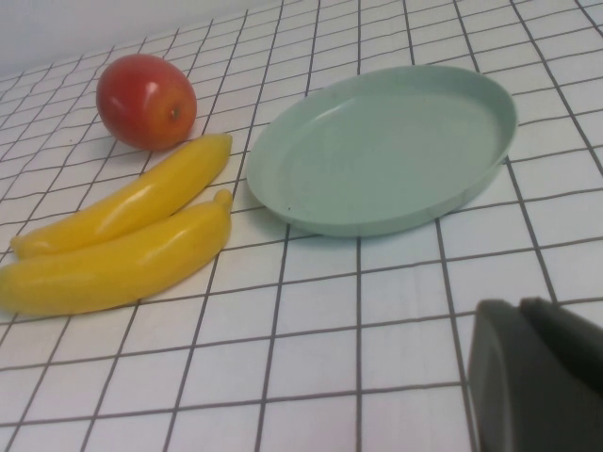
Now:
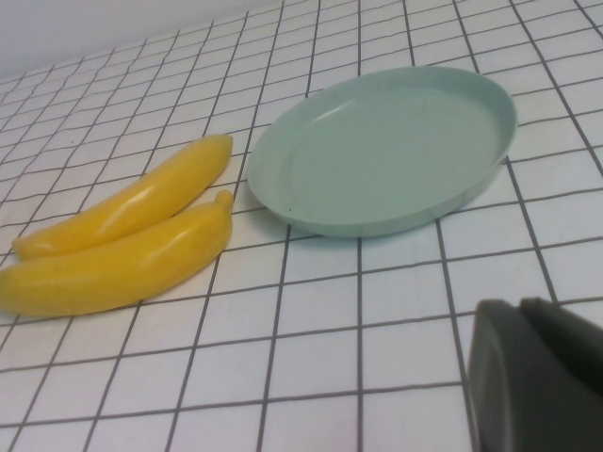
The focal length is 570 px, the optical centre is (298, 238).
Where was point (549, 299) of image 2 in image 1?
[549, 300]
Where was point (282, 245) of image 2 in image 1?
[281, 244]
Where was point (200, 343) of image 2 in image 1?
[198, 342]
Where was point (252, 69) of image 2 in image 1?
[251, 67]
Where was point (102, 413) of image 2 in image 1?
[100, 413]
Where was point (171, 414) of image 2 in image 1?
[170, 414]
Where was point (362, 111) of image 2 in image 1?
[361, 110]
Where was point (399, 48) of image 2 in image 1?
[398, 47]
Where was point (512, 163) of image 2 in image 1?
[512, 163]
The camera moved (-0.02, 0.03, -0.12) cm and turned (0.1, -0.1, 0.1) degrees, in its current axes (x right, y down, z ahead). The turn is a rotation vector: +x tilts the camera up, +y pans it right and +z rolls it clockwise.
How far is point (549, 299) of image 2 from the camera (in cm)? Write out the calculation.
In image 1: (549, 300)
Lens distortion: small
Corrected for the turn = (549, 300) rotated by (-0.1, 0.1, -0.1) degrees = (550, 301)
Parallax in y = 301 - 299 = 2 px, too small to triangulate
Depth ≈ 28.3 cm
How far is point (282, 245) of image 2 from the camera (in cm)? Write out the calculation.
In image 1: (281, 244)
Lens distortion: small
Corrected for the turn = (281, 244) rotated by (-0.1, 0.1, -0.1) degrees = (282, 245)
Parallax in x = 282 - 282 = 0 px, too small to triangulate
Depth ≈ 37.4 cm
